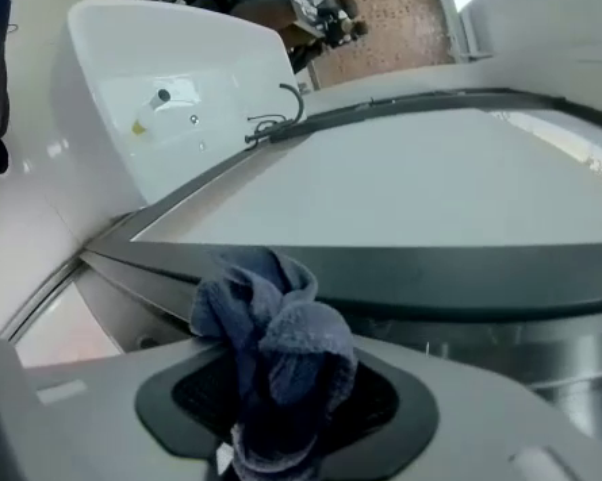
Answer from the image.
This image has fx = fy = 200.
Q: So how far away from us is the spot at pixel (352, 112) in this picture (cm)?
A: Roughly 140.0 centimetres.
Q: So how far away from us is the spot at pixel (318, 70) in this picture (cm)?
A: Roughly 280.9 centimetres.
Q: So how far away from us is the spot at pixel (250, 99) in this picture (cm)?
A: Roughly 128.9 centimetres.
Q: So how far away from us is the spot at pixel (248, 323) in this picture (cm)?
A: Roughly 8.6 centimetres.
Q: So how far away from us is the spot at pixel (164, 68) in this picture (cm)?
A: Roughly 74.5 centimetres.
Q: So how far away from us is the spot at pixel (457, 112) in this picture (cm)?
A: Roughly 96.2 centimetres.
